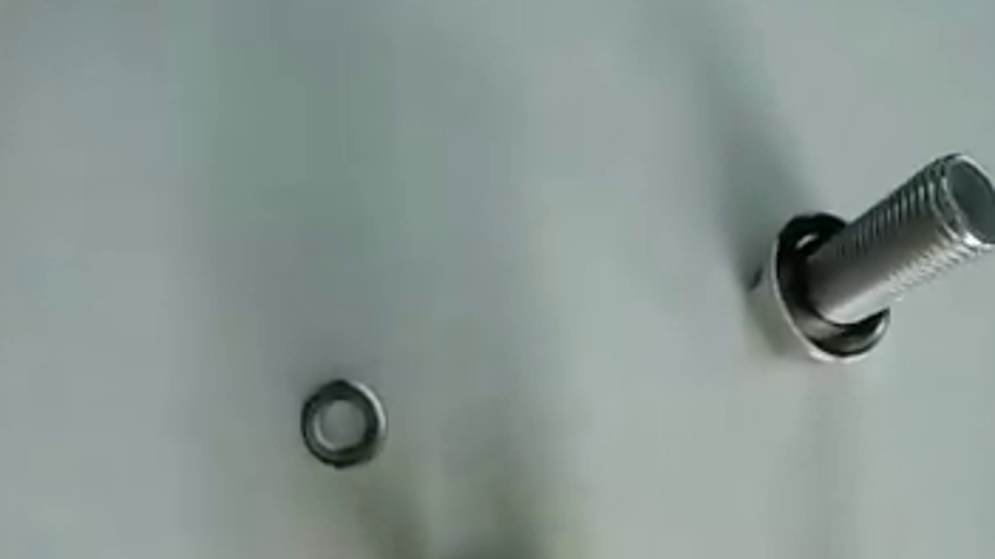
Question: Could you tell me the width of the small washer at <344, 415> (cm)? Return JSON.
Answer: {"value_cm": 1.9}

